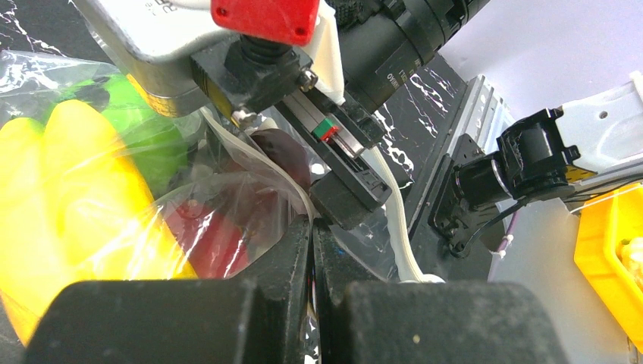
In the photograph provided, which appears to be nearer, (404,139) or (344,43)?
(344,43)

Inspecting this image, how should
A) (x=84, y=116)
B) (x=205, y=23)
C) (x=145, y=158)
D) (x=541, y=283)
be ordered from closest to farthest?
(x=205, y=23) < (x=84, y=116) < (x=145, y=158) < (x=541, y=283)

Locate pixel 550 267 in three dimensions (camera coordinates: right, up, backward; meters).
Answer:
(0.377, -0.132, -0.520)

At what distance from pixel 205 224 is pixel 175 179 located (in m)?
0.031

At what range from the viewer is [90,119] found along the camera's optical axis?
14.3cm

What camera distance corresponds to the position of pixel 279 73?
7.9cm

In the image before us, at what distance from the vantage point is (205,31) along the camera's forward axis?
6.9cm

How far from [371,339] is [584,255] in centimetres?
71.9

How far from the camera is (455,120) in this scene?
1.702ft

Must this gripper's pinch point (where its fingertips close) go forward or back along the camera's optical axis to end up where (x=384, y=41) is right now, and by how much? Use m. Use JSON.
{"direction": "back", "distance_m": 0.018}

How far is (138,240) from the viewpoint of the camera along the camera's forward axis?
13.0 centimetres

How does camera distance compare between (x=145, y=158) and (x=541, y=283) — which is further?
(x=541, y=283)

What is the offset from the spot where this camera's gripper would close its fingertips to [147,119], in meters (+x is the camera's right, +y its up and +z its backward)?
(-0.087, 0.053, -0.023)

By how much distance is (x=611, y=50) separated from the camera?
0.513 metres

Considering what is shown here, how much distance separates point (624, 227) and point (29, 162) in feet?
3.273

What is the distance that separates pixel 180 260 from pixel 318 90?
9.0 cm

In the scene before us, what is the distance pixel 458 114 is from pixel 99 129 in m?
0.517

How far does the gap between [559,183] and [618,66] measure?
1.157ft

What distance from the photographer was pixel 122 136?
0.157 metres

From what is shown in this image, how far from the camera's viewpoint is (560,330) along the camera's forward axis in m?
0.476

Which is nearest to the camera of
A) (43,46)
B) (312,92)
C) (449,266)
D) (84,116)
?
(312,92)

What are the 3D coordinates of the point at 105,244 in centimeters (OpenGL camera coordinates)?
(-8.0, -2.3, -12.4)

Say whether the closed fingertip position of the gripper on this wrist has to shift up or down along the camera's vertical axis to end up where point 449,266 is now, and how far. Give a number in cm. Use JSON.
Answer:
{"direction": "down", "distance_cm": 7.9}

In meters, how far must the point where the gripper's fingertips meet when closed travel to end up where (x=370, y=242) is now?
0.197

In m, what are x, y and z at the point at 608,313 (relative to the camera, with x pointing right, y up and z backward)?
(0.525, -0.230, -0.581)

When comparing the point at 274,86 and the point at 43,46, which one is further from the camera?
the point at 43,46

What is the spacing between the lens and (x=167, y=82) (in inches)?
2.88
